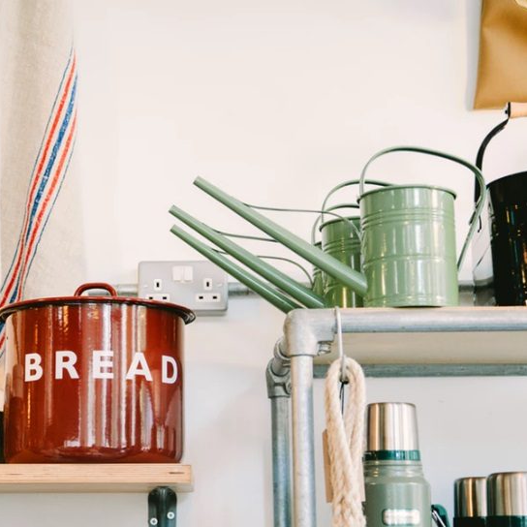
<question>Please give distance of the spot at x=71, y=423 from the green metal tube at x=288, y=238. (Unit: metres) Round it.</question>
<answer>0.4 metres</answer>
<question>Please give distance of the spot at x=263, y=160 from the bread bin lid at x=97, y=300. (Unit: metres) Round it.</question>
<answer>0.6 metres</answer>
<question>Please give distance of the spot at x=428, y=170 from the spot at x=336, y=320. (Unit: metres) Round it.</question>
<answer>0.6 metres</answer>
